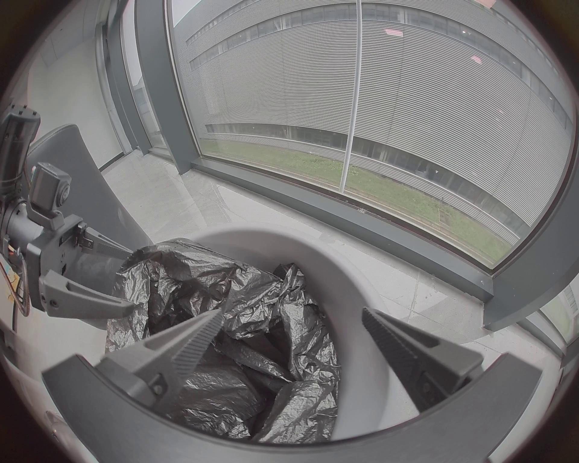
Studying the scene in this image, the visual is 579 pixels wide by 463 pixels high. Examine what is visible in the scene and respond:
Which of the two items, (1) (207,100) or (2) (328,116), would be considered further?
(1) (207,100)

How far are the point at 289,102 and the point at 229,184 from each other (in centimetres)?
41.2

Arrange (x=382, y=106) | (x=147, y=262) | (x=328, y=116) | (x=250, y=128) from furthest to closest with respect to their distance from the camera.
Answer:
1. (x=250, y=128)
2. (x=328, y=116)
3. (x=382, y=106)
4. (x=147, y=262)

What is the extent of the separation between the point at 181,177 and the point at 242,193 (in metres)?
0.509

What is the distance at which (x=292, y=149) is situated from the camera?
18.66 inches

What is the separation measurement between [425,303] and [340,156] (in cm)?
44.0

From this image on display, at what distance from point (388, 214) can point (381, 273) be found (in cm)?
16.8

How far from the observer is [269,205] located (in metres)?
0.534

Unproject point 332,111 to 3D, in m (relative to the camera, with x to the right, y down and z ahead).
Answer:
(0.110, -0.306, 0.329)

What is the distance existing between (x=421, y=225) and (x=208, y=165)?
36.12 inches

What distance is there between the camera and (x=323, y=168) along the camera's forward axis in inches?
17.92

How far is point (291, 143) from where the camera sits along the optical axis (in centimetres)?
46.2

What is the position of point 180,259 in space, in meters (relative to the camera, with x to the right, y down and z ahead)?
(-0.087, 0.022, 0.110)

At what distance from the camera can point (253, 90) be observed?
391 mm

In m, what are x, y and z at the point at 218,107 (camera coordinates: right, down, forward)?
(-0.295, -0.524, 0.514)

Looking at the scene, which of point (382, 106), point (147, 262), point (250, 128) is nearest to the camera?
point (147, 262)

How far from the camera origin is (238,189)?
24.10 inches

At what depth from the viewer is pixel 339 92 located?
0.926 feet

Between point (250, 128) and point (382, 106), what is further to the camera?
point (250, 128)

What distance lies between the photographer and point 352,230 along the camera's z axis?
416 millimetres

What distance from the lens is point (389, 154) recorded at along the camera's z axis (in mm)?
316

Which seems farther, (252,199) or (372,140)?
(252,199)

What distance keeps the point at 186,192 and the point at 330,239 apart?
67.4 cm
